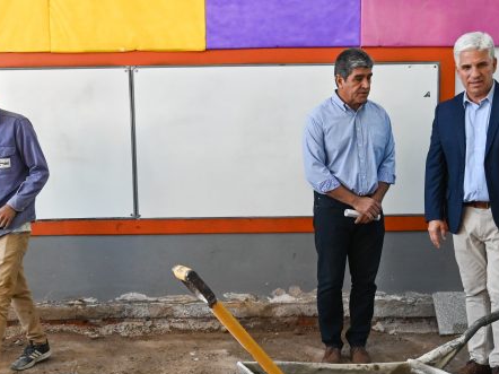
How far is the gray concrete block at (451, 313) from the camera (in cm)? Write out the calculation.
Opposite edges: (449, 291), (449, 335)
True span ≈ 33.8 cm
Apparent span = 335 - 291 = 44 px
Focal length ≈ 730 px
Depth = focal length × true span / apparent span = 730 × 33.8 / 44 = 560.8 cm
